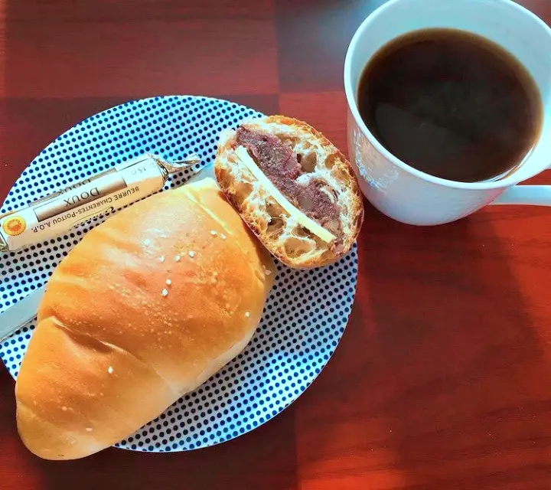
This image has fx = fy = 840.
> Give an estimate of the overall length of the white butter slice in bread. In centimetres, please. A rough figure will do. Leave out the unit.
6
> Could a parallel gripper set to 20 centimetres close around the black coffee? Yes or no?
Yes
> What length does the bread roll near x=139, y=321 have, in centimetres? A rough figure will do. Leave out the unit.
13
